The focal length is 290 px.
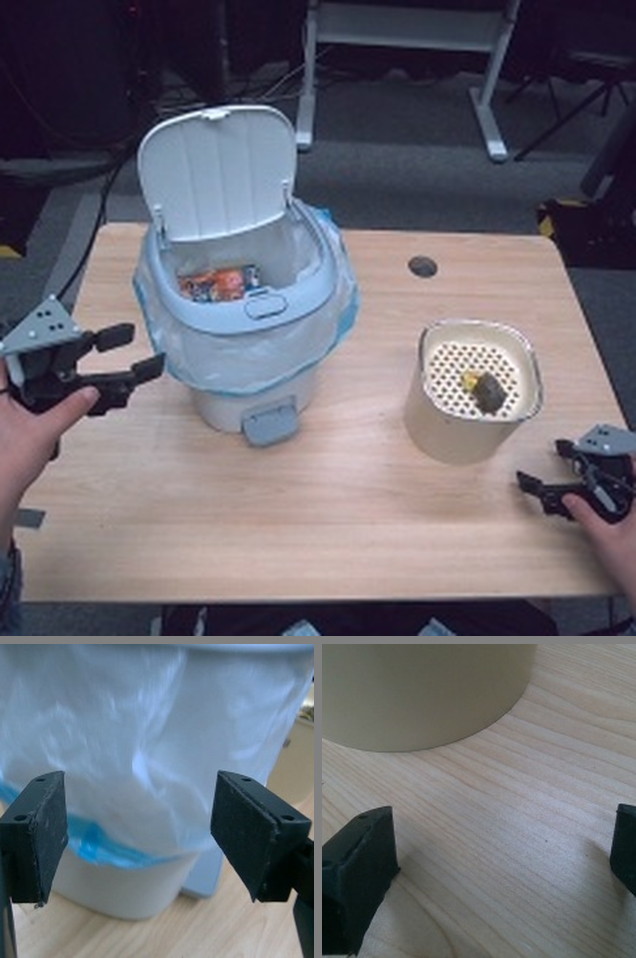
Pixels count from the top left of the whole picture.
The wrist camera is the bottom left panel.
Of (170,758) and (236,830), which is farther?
(170,758)

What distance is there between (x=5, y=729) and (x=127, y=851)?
3.32 inches

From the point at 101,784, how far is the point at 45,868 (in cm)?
4.9

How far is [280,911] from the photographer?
308mm

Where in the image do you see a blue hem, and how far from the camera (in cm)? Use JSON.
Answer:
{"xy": [89, 841], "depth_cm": 14.5}

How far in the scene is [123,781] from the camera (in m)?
0.116

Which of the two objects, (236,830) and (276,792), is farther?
(276,792)

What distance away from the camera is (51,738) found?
0.385 ft

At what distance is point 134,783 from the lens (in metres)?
0.116

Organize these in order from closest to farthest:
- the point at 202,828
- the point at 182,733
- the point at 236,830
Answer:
the point at 236,830
the point at 182,733
the point at 202,828

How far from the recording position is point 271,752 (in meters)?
0.157

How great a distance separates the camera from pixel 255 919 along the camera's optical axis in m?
0.296

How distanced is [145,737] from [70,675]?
0.122 feet

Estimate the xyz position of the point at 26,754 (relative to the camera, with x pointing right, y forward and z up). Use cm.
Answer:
(-6.0, 12.4, 2.1)

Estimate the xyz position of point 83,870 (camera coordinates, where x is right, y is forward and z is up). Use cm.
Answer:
(-6.0, 22.5, -5.7)

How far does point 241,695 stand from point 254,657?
1.3 cm

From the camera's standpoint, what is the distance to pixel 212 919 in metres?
0.287

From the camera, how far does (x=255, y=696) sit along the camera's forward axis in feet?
0.374
